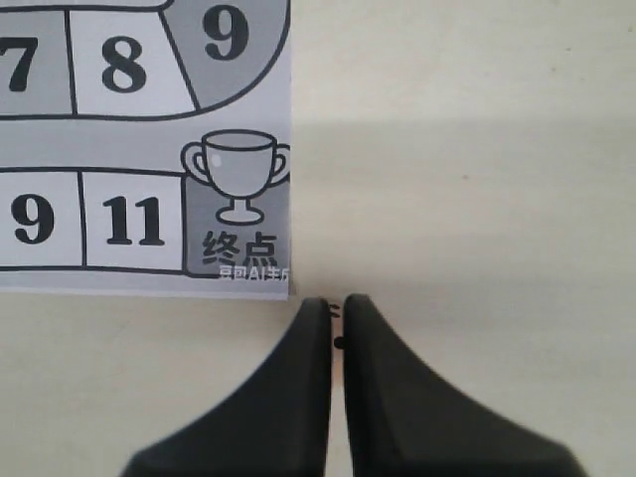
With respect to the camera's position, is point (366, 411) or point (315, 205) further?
point (315, 205)

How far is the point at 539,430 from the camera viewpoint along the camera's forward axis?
0.238 metres

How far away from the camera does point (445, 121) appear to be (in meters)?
0.215

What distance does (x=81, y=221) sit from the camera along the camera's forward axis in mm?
228

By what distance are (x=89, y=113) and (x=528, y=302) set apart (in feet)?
0.709

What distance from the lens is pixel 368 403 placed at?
0.073m

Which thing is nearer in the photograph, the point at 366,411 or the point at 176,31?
the point at 366,411

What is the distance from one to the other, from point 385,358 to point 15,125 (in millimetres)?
210

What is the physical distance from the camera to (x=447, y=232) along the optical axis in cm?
22.4

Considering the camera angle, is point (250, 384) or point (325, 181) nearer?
point (250, 384)

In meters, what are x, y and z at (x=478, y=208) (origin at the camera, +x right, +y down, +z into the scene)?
(0.073, -0.005, 0.221)

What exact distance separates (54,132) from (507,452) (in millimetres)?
226

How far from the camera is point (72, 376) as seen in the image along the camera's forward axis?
0.239 meters

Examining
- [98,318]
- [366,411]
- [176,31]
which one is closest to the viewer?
[366,411]

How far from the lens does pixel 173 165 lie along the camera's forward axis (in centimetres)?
22.2

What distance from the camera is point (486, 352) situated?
0.762 ft

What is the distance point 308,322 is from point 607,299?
18.5 cm

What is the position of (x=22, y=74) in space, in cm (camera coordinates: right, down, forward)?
(-12.9, -6.3, 21.7)

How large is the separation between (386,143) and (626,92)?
104 mm

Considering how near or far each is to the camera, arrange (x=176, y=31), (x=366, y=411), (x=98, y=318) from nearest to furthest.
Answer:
(x=366, y=411), (x=176, y=31), (x=98, y=318)

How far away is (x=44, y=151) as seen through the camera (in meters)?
0.223

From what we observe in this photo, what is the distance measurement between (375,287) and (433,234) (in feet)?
0.121

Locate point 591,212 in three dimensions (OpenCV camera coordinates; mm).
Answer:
(122, -3, 220)
